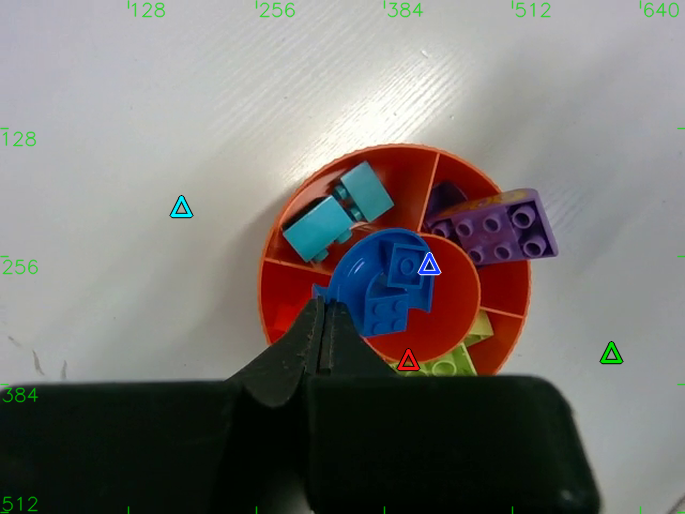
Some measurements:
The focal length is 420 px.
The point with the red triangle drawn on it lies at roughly 20.0 cm from the camera.
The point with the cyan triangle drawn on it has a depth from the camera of 28.2 cm.
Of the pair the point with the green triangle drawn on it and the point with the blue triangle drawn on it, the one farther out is the point with the green triangle drawn on it.
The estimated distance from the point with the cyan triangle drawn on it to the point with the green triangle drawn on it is 36.6 cm.
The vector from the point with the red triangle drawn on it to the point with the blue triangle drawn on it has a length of 6.2 cm.
